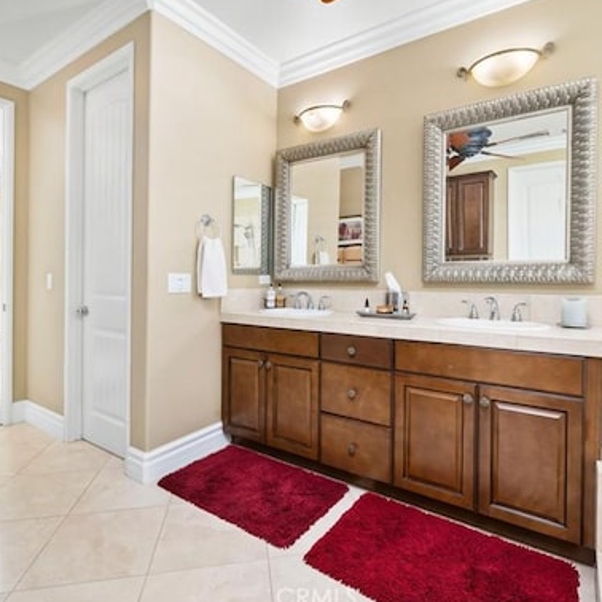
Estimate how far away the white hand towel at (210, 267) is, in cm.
236.9
